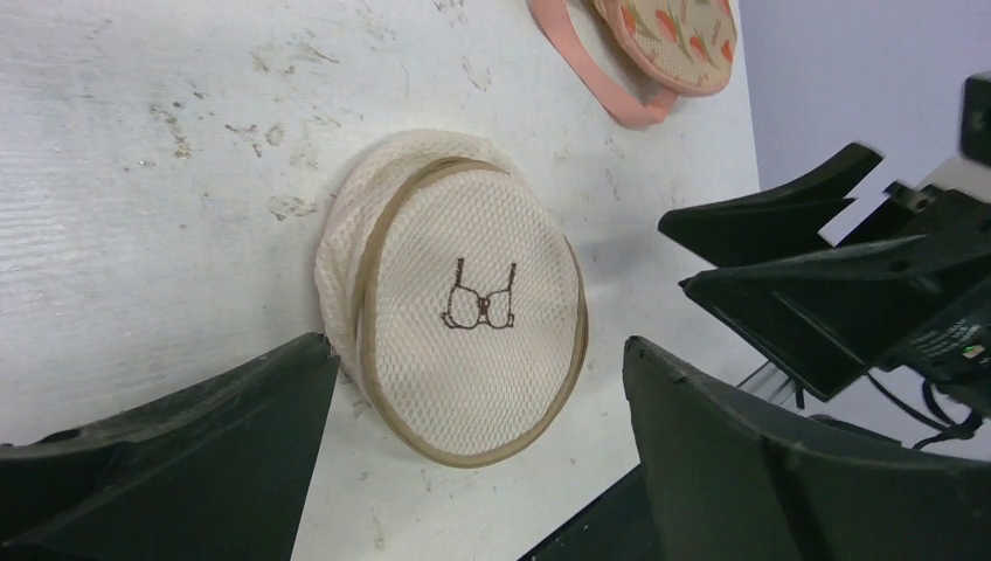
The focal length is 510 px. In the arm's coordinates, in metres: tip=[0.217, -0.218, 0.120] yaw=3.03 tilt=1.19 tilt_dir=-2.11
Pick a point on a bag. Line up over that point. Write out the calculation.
Bag: at (452, 291)
Where the gripper would land: (305, 343)
Offset right in the image ≈ 0.066 m
Offset up in the image ≈ 0.028 m
Image right, in the arm's axes = (cos(yaw), sin(yaw)) = (cos(3.03), sin(3.03)) = (-0.994, 0.111)
Image up, in the arm's axes = (-sin(yaw), cos(yaw)) = (-0.111, -0.994)
Move = offset right * image right + offset up * image up = 0.066 * (-0.994, 0.111) + 0.028 * (-0.111, -0.994) = (-0.069, -0.021) m
Goal = tip + move = (0.217, -0.218) + (-0.069, -0.021) = (0.148, -0.239) m
Distance to move = sqrt((-0.069)^2 + (-0.021)^2) = 0.072 m
Already lined up (within 0.02 m)? 0.072 >= 0.02, so no
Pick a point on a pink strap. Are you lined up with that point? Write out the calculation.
Pink strap: at (635, 113)
Where the gripper would land: (305, 343)
Offset right in the image ≈ 0.263 m
Offset up in the image ≈ 0.193 m
Image right, in the arm's axes = (cos(yaw), sin(yaw)) = (cos(3.03), sin(3.03)) = (-0.994, 0.111)
Image up, in the arm's axes = (-sin(yaw), cos(yaw)) = (-0.111, -0.994)
Move = offset right * image right + offset up * image up = 0.263 * (-0.994, 0.111) + 0.193 * (-0.111, -0.994) = (-0.283, -0.163) m
Goal = tip + move = (0.217, -0.218) + (-0.283, -0.163) = (-0.066, -0.381) m
Distance to move = sqrt((-0.283)^2 + (-0.163)^2) = 0.327 m
Lined up (within 0.02 m)? 0.327 >= 0.02, so no
